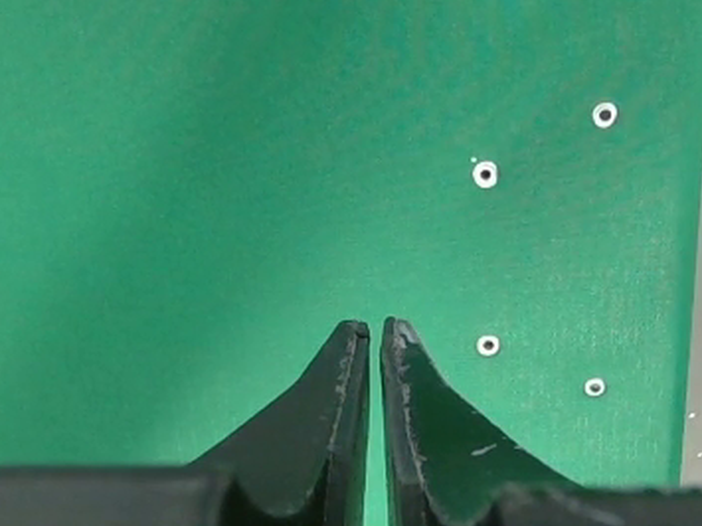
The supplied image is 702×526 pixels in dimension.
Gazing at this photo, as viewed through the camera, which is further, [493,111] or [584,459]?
[584,459]

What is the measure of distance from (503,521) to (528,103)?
0.178 m

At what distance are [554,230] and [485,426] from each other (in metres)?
0.130

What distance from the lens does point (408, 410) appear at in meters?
0.099

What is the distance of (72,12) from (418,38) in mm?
92

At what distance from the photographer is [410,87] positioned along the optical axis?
0.665 ft

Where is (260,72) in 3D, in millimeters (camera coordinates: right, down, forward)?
(-24, -51, 205)

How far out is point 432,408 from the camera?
0.099 m

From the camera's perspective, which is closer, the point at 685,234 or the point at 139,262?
the point at 685,234

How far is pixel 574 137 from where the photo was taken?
0.203m

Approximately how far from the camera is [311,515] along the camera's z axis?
6.2 cm

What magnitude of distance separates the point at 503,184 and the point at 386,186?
3.2 centimetres

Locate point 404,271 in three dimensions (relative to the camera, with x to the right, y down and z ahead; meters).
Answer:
(0.015, 0.002, 0.224)

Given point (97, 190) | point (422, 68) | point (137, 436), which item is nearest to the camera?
point (422, 68)

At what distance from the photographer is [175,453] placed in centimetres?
26.0

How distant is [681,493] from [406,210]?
0.605 feet

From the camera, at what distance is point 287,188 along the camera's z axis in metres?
0.218

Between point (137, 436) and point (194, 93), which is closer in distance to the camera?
point (194, 93)

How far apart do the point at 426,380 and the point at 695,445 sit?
269mm

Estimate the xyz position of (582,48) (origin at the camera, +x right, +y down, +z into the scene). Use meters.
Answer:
(0.059, -0.055, 0.194)

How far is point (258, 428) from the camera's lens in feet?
0.306

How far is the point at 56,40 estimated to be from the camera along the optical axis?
0.208 m

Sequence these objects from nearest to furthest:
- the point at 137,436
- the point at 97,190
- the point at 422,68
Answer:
the point at 422,68
the point at 97,190
the point at 137,436
